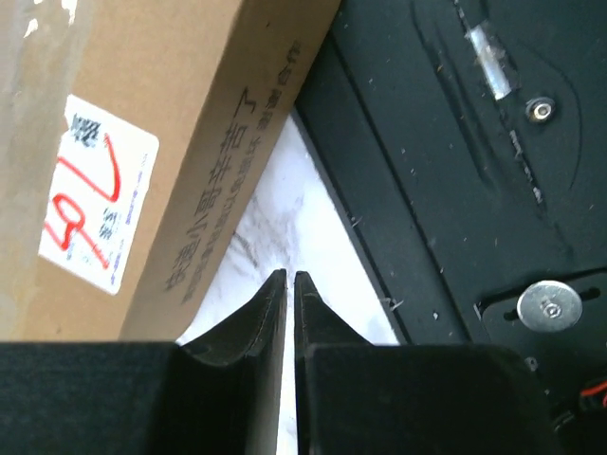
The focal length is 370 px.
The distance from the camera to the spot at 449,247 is 0.21 m.
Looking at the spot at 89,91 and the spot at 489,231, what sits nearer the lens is the spot at 89,91.
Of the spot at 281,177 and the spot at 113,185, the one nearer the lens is the spot at 113,185.
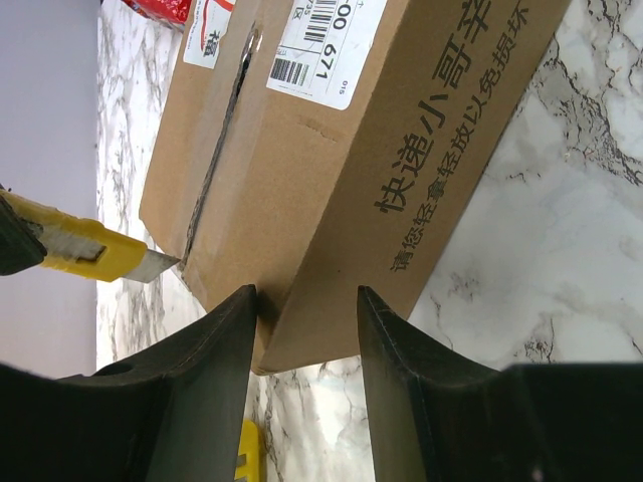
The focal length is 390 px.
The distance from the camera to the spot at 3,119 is 0.55 m.
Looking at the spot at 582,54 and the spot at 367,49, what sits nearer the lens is the spot at 367,49.
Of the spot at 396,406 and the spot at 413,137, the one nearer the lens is the spot at 396,406.
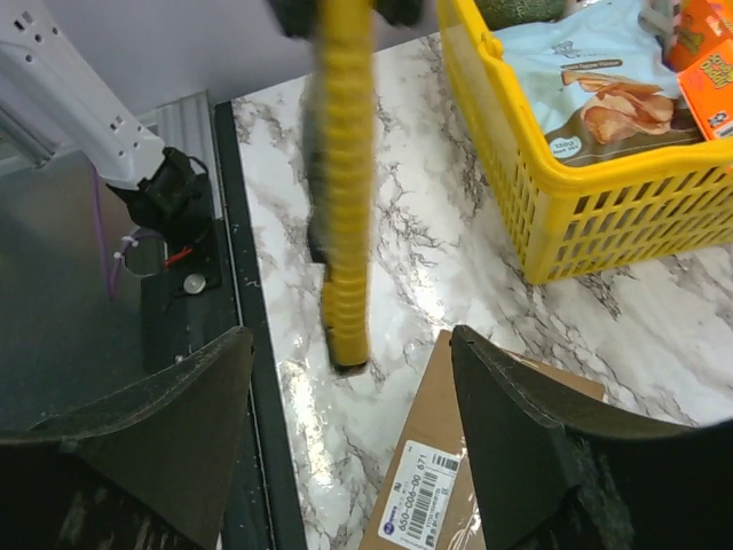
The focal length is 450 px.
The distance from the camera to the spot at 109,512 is 0.07 m.
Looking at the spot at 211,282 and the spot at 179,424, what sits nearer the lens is the spot at 179,424.
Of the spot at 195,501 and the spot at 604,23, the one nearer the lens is the spot at 195,501.
